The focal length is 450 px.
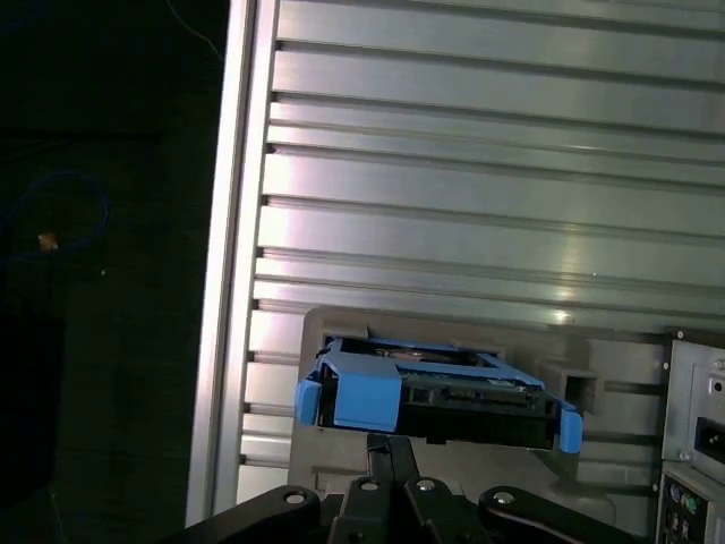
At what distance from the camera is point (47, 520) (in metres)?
1.156

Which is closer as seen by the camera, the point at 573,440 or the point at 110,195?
the point at 573,440

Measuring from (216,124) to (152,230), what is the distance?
12.83 inches

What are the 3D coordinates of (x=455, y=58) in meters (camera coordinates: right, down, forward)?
(0.072, -0.169, 0.343)

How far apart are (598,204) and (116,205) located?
3.857 ft

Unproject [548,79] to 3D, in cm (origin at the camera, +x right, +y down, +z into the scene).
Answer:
(14.4, -15.3, 34.3)

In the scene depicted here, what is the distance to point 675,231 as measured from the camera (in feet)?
1.133

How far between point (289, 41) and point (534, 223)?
0.235 metres

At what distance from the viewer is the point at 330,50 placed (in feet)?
1.124

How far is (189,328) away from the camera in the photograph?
1.169 m

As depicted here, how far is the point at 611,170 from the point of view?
344 millimetres

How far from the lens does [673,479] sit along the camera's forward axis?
32.3 centimetres

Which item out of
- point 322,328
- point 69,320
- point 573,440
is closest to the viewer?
point 573,440

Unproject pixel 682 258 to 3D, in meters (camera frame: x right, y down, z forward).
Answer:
(0.249, -0.014, 0.345)

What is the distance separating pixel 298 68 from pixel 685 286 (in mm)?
345

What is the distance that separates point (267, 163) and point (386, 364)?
0.655ft

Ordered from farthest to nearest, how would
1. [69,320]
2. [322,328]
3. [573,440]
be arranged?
1. [69,320]
2. [322,328]
3. [573,440]

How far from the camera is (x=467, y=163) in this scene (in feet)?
1.127

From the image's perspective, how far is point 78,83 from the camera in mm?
1162

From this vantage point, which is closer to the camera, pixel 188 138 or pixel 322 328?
pixel 322 328

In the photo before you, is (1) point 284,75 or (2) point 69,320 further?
(2) point 69,320

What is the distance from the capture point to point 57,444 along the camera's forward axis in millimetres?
1159

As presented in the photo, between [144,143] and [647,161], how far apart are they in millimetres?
1172
